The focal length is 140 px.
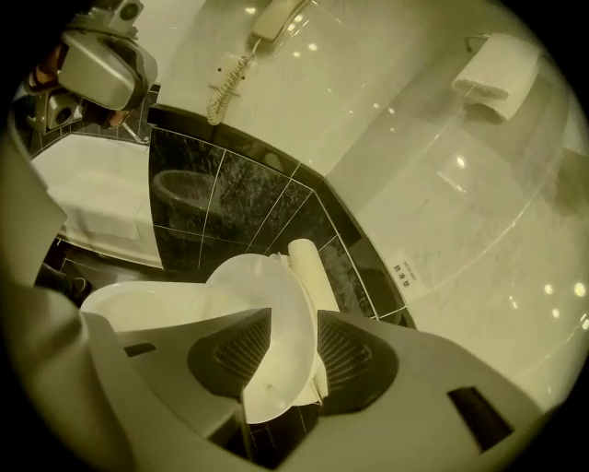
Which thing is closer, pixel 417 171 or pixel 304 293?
pixel 304 293

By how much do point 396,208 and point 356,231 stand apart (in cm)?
11.1

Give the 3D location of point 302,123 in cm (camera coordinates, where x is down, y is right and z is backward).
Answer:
(-33.0, 1.9, -32.4)

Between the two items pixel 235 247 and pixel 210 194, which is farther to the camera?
pixel 235 247

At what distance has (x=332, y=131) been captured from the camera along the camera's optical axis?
35.6 centimetres

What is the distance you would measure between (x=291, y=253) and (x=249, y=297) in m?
0.172

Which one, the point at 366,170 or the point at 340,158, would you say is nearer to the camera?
the point at 366,170

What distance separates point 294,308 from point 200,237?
59.8cm

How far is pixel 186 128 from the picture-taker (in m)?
0.251

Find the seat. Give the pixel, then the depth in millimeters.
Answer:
(293, 348), 167 millimeters

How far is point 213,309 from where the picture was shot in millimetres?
377

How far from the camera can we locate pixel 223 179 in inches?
15.83

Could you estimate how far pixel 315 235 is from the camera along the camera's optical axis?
47.1cm

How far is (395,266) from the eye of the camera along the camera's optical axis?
24.7cm

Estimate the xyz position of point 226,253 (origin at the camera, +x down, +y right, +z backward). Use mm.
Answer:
(78, -378, -714)

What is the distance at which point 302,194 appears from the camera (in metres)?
0.529

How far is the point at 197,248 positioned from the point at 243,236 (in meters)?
0.258

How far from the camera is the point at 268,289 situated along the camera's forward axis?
237 mm

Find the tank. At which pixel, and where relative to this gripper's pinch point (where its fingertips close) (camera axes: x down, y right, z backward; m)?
[311,267], offset (0.021, 0.049, -0.253)
